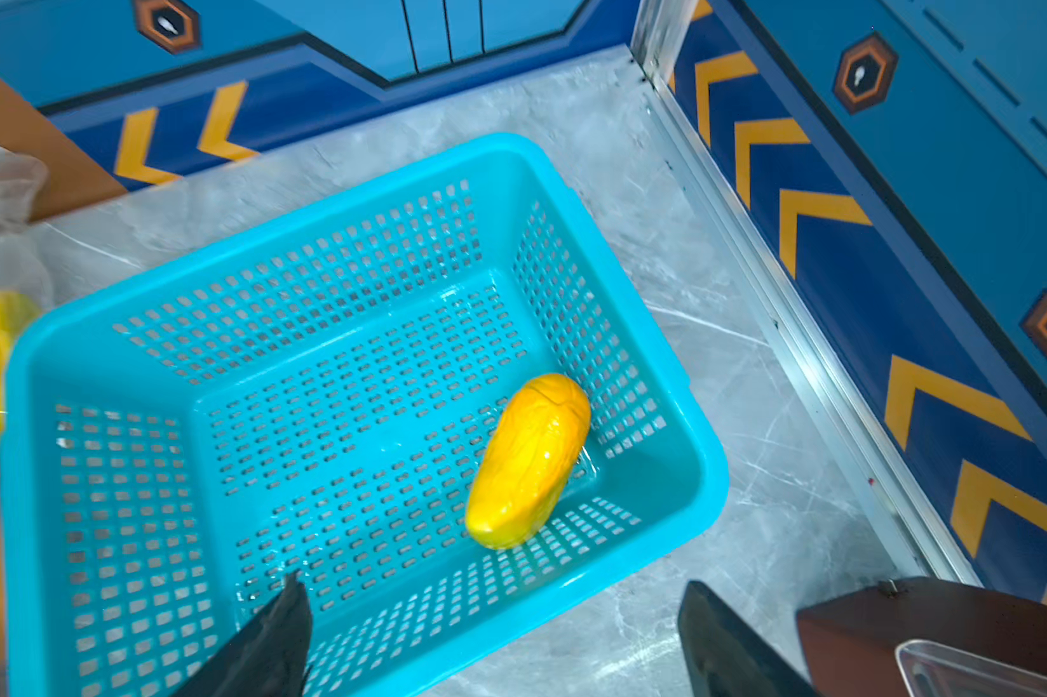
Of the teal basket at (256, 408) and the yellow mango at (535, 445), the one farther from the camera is the teal basket.
